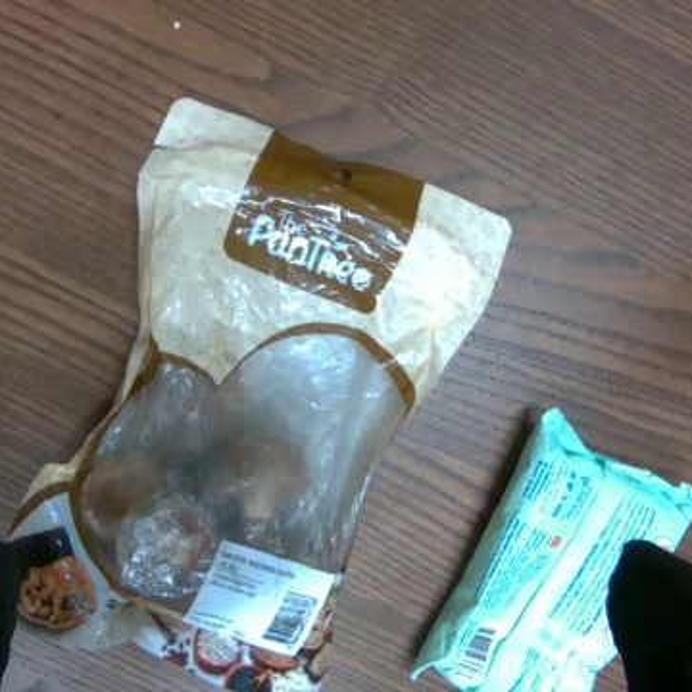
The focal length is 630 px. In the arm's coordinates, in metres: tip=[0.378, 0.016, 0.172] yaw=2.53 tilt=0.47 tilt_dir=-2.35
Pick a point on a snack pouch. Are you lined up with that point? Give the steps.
Snack pouch: pixel (320, 262)
Where the gripper would land: (272, 437)
Offset right in the picture ~ 0.019 m
Offset up in the picture ~ 0.069 m
Picture right, in the arm's axes = (cos(yaw), sin(yaw)) = (cos(2.53), sin(2.53)) = (-0.819, 0.574)
Picture up, in the arm's axes = (-sin(yaw), cos(yaw)) = (-0.574, -0.819)
Move = offset right * picture right + offset up * picture up = 0.019 * (-0.819, 0.574) + 0.069 * (-0.574, -0.819) = (-0.055, -0.046) m
New position = tip + move = (0.378, 0.016) + (-0.055, -0.046) = (0.323, -0.030) m
Distance to move = sqrt((-0.055)**2 + (-0.046)**2) = 0.072 m
Lined up (within 0.02 m)? 0.072 >= 0.02, so no
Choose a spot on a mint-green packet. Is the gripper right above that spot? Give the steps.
Mint-green packet: pixel (521, 637)
Where the gripper would land: (272, 437)
Offset right in the picture ~ 0.107 m
Offset up in the picture ~ -0.086 m
Picture right, in the arm's axes = (cos(yaw), sin(yaw)) = (cos(2.53), sin(2.53)) = (-0.819, 0.574)
Picture up, in the arm's axes = (-sin(yaw), cos(yaw)) = (-0.574, -0.819)
Move = offset right * picture right + offset up * picture up = 0.107 * (-0.819, 0.574) + (-0.086) * (-0.574, -0.819) = (-0.038, 0.132) m
New position = tip + move = (0.378, 0.016) + (-0.038, 0.132) = (0.340, 0.148) m
Distance to move = sqrt((-0.038)**2 + 0.132**2) = 0.137 m
Lined up (within 0.02 m)? 0.137 >= 0.02, so no
